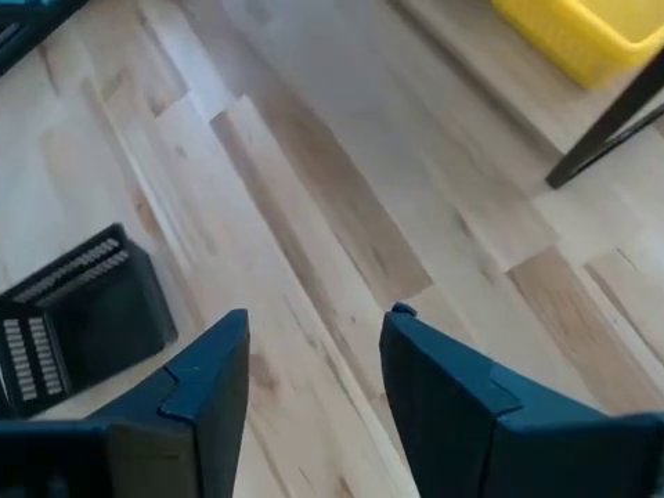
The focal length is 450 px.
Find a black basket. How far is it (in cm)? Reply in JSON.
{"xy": [80, 320], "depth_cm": 42.9}
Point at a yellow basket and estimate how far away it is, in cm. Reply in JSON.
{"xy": [601, 36], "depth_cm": 24.4}
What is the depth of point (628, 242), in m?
0.300
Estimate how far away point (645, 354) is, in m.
0.286
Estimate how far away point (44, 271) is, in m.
0.390
